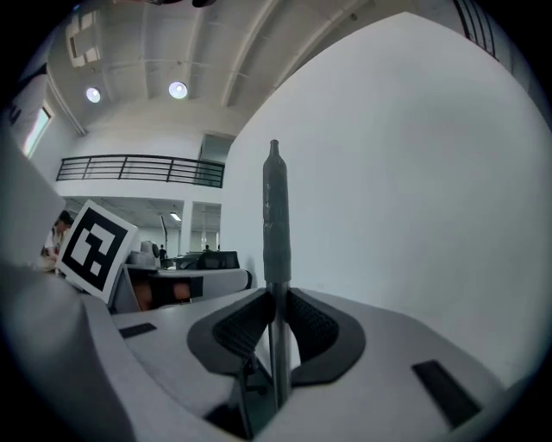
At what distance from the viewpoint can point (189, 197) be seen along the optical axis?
3.07m

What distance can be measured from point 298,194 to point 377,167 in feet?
1.19

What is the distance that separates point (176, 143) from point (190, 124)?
91.2 centimetres

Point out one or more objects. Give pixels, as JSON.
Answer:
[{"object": "upright grey broom handle", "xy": [277, 216]}]

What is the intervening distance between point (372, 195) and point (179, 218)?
6135 mm

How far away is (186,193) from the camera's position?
3.04 m

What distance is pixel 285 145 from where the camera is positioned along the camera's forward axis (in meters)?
0.75

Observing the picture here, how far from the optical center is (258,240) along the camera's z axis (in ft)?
3.33

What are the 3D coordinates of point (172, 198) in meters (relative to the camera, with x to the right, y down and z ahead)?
(-2.802, -0.646, 2.818)

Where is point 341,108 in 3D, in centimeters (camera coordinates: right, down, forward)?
(25.8, -46.6, 39.4)

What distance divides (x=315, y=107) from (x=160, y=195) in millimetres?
3898

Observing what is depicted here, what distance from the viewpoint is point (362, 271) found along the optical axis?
317 millimetres

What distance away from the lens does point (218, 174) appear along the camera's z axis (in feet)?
12.67

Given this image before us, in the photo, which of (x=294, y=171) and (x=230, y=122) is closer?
(x=294, y=171)

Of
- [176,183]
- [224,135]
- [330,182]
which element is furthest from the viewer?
[224,135]

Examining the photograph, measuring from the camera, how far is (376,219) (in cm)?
30.1

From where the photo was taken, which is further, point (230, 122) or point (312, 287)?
point (230, 122)

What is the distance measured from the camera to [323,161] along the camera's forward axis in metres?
0.49
